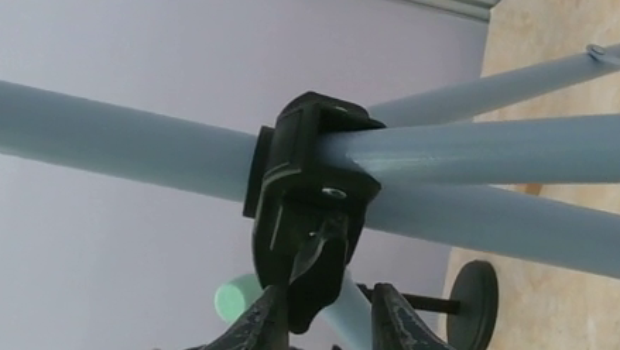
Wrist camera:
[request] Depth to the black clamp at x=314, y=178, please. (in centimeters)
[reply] 14.8 centimetres.
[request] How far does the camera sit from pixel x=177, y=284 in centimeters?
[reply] 82.3 centimetres.
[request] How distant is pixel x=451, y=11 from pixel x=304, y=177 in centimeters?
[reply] 81.4 centimetres.
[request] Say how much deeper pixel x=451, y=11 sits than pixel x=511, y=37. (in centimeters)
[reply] 15.0 centimetres.
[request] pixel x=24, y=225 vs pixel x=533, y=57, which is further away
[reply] Pixel x=24, y=225.
